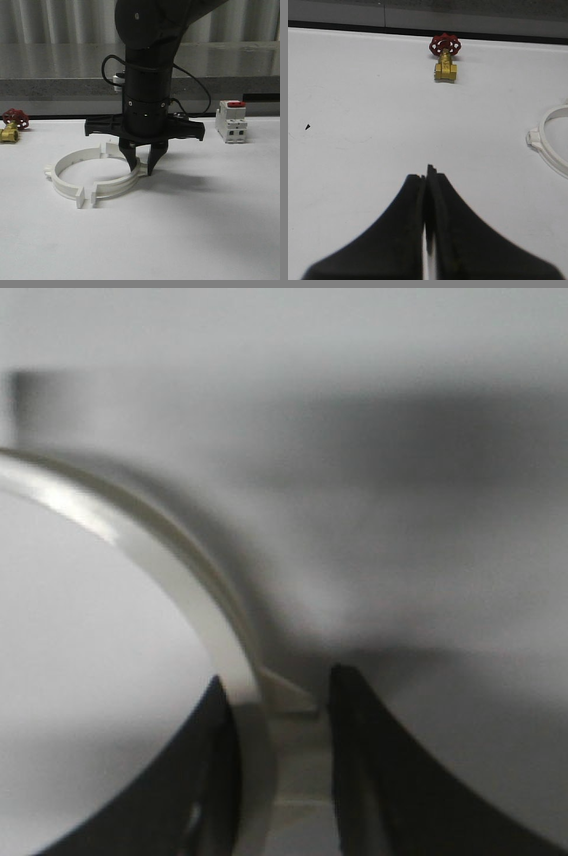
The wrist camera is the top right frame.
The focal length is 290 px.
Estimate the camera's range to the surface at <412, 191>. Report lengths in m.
0.107 metres.

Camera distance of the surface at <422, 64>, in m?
0.481 metres.

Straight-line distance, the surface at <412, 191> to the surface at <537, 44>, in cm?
52.3 centimetres.

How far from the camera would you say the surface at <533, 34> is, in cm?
53.8 centimetres.

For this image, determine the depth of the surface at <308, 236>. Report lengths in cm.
30.0 centimetres.

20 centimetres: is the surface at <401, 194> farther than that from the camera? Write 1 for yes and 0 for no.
0

